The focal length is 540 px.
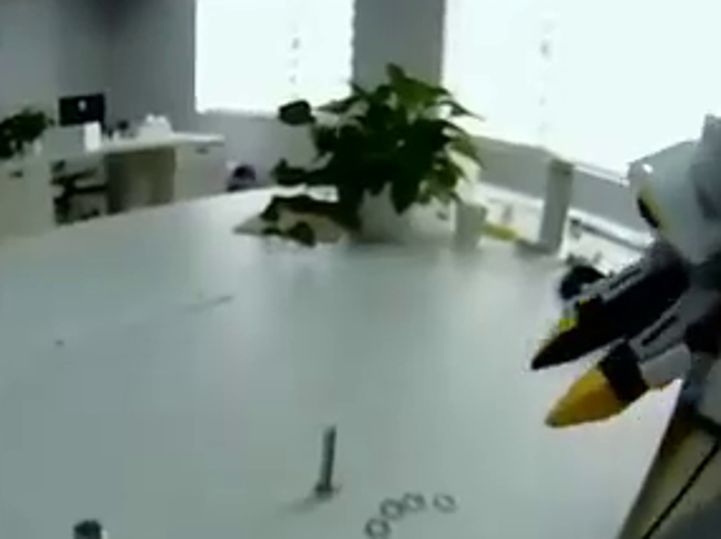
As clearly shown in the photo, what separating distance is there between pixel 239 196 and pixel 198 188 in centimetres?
207.1

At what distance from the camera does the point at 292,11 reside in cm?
353.1

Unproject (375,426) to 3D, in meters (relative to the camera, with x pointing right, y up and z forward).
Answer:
(0.016, -0.144, 0.484)

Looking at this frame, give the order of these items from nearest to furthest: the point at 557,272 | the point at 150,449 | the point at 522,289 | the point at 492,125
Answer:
the point at 150,449 < the point at 522,289 < the point at 557,272 < the point at 492,125

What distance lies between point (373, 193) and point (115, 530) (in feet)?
2.604

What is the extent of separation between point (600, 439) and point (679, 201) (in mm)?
344

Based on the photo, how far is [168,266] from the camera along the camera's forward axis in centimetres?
85.3

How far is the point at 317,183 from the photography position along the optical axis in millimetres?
1017

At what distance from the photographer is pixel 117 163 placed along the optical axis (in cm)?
372.7

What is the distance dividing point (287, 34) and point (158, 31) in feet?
5.706

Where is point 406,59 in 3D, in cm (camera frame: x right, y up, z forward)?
(29.2, 117.0, 282.4)

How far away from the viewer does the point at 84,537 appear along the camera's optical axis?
23.2cm

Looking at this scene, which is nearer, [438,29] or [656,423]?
[656,423]

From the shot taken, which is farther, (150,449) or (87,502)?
(150,449)

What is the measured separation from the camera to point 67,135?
2.817 meters

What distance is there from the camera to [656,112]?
2.131 metres

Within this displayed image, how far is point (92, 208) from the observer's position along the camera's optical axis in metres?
4.197

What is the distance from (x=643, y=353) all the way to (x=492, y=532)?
18.7 cm

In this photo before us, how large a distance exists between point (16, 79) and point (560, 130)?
15.472 ft

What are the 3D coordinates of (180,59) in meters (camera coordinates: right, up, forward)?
(-1.478, 1.948, 4.369)

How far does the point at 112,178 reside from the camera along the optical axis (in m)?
3.821

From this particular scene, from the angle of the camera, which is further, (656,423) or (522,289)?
(522,289)

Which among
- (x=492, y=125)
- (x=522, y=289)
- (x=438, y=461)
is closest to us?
(x=438, y=461)
